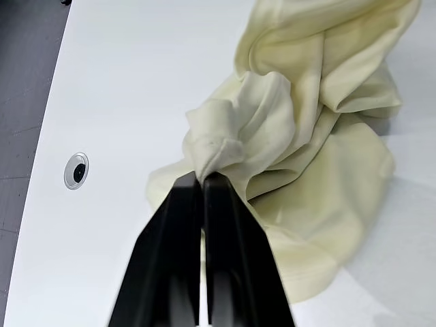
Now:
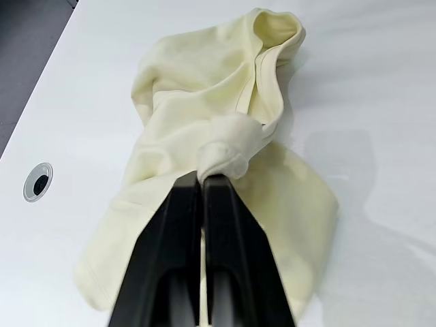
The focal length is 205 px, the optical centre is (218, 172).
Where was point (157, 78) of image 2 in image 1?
hidden
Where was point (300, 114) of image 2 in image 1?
hidden
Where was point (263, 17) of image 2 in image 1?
out of view
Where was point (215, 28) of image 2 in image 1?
out of view
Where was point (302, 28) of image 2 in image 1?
out of view
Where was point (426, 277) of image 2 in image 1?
out of view
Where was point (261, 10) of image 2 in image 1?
out of view
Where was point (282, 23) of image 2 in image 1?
out of view
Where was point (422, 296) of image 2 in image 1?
out of view
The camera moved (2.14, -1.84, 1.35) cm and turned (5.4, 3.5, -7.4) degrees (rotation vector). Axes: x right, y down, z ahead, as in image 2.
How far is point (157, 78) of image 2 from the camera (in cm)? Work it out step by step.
Match in image 1: hidden, so can't triangulate
Estimated depth ≈ 19.9 cm
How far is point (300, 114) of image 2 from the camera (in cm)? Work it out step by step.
Match in image 1: hidden, so can't triangulate
Estimated depth ≈ 19.7 cm
